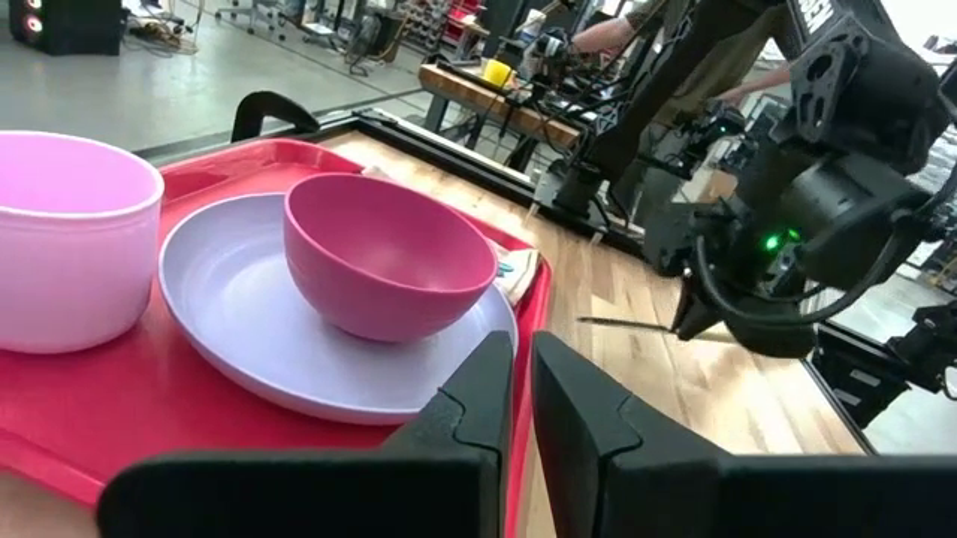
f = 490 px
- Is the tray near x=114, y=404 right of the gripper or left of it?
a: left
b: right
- a: left
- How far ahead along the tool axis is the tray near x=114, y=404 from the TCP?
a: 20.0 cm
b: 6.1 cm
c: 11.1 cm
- c: 11.1 cm
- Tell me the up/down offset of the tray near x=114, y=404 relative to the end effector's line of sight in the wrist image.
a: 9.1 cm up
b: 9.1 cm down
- b: 9.1 cm down
